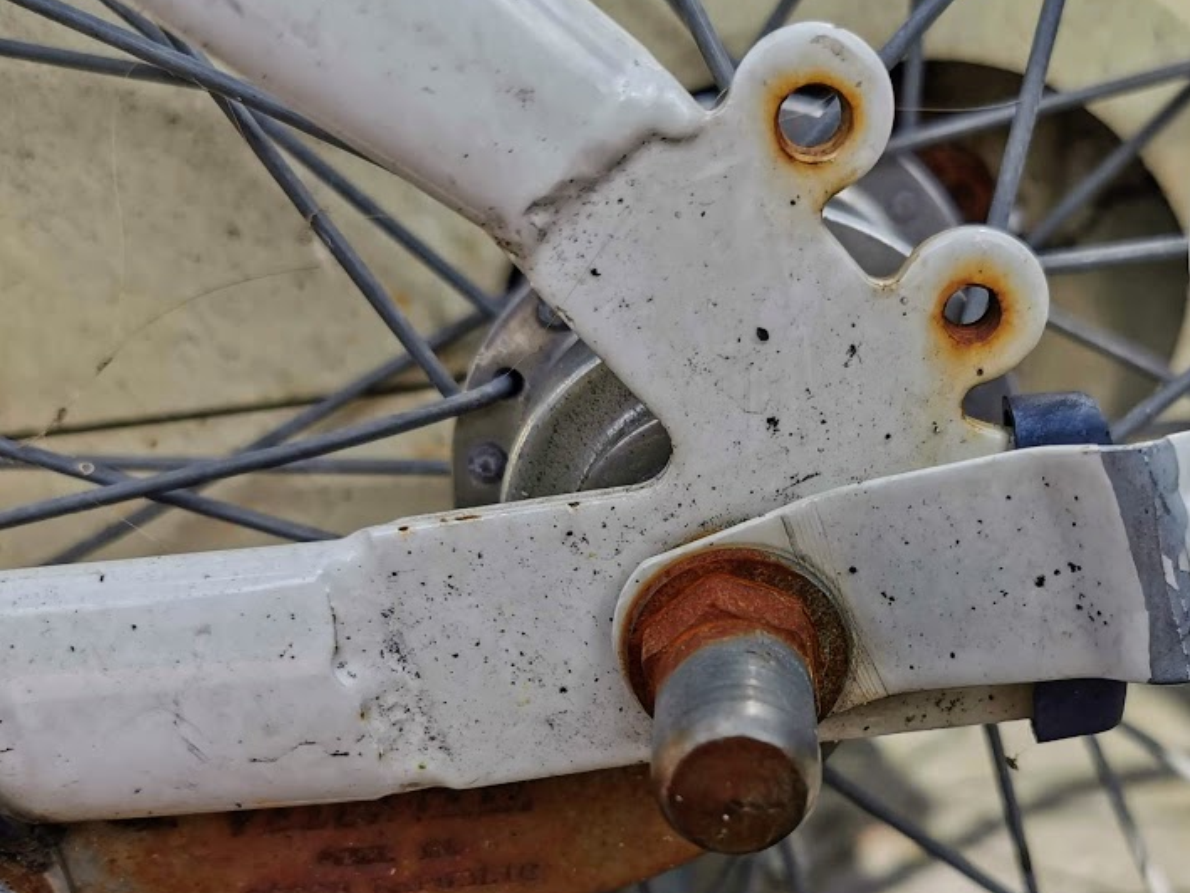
1. Quick one: the spot at (99, 69) nearer the lens than the pivot bolt at (734, 692)? (yes/no)
No
2. Quick one: the spot at (5, 136) nearer the lens than the spot at (1116, 148)? (yes/no)
Yes
3. What is the distance between the camera and the rusty frame section? Reply in plain English.
It's 0.296 m away.
4. Report the point-to-point distance between the rusty frame section at (371, 856) and the pivot bolt at (734, 692). Reply in plain English.
Looks like 0.065 m.
